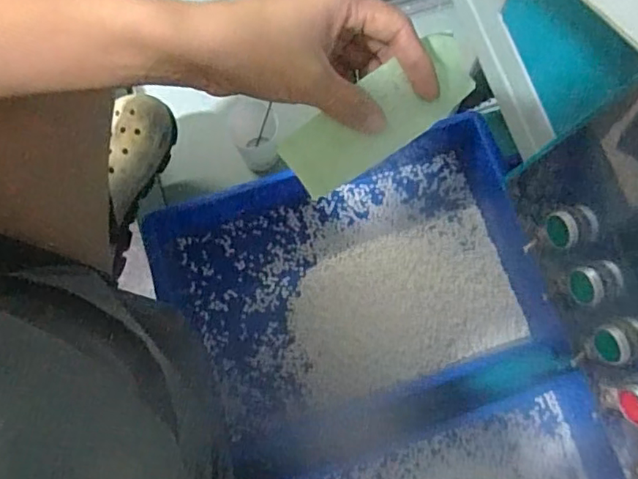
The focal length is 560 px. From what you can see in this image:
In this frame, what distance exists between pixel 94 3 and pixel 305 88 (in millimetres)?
113

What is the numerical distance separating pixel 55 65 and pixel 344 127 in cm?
15.7

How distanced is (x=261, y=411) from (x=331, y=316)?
135 mm

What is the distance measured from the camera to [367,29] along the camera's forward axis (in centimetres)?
30.2

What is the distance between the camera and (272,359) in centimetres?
67.2

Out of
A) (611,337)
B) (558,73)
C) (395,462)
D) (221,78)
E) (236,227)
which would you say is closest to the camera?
(221,78)

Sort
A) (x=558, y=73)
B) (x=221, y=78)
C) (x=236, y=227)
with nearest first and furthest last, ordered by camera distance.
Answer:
(x=221, y=78) < (x=558, y=73) < (x=236, y=227)

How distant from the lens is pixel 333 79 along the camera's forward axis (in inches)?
11.50

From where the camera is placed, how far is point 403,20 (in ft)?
0.978

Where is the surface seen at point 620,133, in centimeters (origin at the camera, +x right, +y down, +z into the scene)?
(20.3, -7.1, 37.1)

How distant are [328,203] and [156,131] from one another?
220 millimetres

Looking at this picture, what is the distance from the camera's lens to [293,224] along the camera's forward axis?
0.703 meters

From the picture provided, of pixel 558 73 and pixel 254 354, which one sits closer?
pixel 558 73

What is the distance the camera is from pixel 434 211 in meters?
0.702

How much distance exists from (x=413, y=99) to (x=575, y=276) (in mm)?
196

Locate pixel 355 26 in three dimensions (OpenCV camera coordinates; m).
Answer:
(0.019, -0.114, 0.297)

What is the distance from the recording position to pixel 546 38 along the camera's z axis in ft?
1.656

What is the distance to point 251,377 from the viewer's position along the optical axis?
669 millimetres

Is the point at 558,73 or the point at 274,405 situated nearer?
the point at 558,73

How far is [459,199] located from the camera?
703 millimetres

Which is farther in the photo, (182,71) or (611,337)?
(611,337)

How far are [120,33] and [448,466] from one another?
56.0 centimetres

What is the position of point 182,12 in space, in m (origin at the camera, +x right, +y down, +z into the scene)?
(-0.066, -0.111, 0.273)
